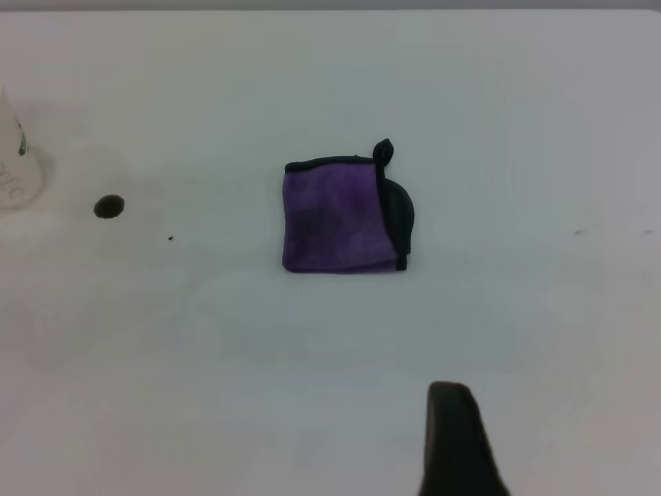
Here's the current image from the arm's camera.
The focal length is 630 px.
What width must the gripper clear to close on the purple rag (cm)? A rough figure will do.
12 cm
